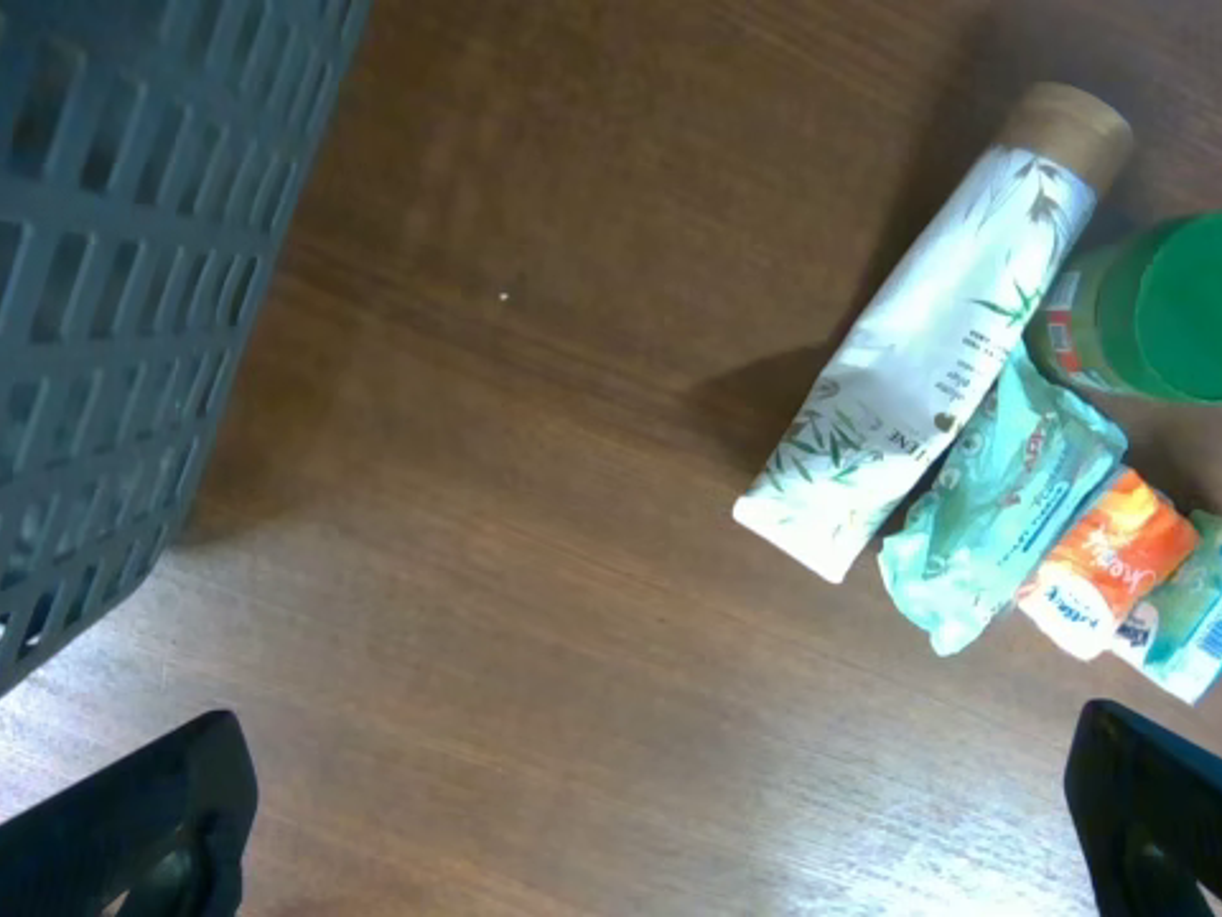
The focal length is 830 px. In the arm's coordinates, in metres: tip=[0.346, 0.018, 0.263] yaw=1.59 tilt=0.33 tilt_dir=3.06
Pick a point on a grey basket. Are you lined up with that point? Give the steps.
Grey basket: pixel (85, 136)
Going straight down, the gripper lands at: (642, 459)
Gap right in the picture ≈ -0.118 m
Gap up in the picture ≈ 0.090 m
Picture right, in the arm's axes = (cos(yaw), sin(yaw)) = (cos(1.59), sin(1.59)) = (-0.019, 1.000)
Picture up, in the arm's axes = (-sin(yaw), cos(yaw)) = (-1.000, -0.019)
Move = gap right * picture right + gap up * picture up = -0.118 * (-0.019, 1.000) + 0.090 * (-1.000, -0.019) = (-0.088, -0.120) m
New position = tip + move = (0.346, 0.018) + (-0.088, -0.120) = (0.258, -0.102) m
Distance to move = sqrt((-0.088)^2 + (-0.120)^2) = 0.149 m
Lined up (within 0.02 m)? 0.149 >= 0.02, so no
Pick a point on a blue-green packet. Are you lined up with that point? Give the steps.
Blue-green packet: pixel (1034, 454)
Going straight down, the gripper lands at: (642, 459)
Gap right in the picture ≈ 0.156 m
Gap up in the picture ≈ 0.008 m
Picture right, in the arm's axes = (cos(yaw), sin(yaw)) = (cos(1.59), sin(1.59)) = (-0.019, 1.000)
Picture up, in the arm's axes = (-sin(yaw), cos(yaw)) = (-1.000, -0.019)
Move = gap right * picture right + gap up * picture up = 0.156 * (-0.019, 1.000) + 0.008 * (-1.000, -0.019) = (-0.011, 0.156) m
New position = tip + move = (0.346, 0.018) + (-0.011, 0.156) = (0.335, 0.174) m
Distance to move = sqrt((-0.011)^2 + 0.156^2) = 0.156 m
Lined up (within 0.02 m)? 0.156 >= 0.02, so no
